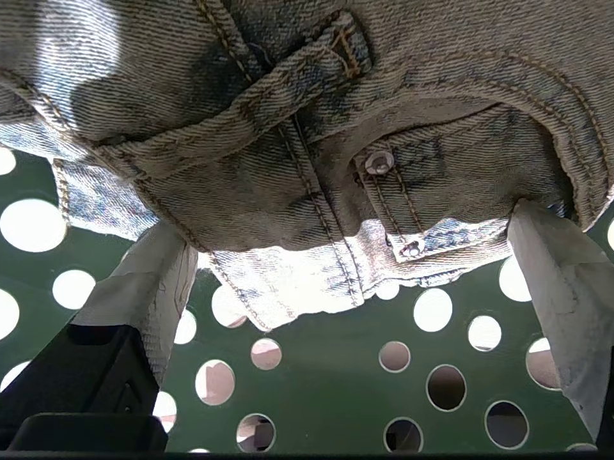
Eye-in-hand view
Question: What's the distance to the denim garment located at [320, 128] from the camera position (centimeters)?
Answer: 9.9 centimetres from the camera.

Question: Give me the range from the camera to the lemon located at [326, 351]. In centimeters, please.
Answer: I don't see a lemon.

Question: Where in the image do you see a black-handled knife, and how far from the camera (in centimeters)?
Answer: I don't see a black-handled knife.

